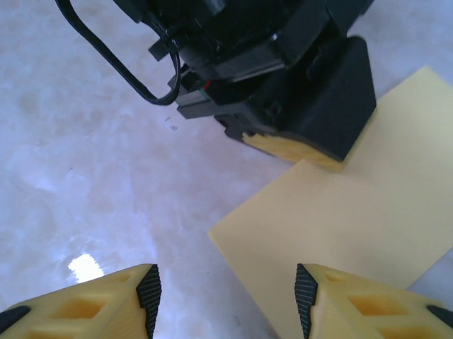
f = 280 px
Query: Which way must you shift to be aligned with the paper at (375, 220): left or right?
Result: That's right.
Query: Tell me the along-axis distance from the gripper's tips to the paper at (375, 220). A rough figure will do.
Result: Roughly 7 centimeters.
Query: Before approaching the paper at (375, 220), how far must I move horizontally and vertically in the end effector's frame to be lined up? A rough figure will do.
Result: Move the gripper 9 centimeters to the right and 3 centimeters down.
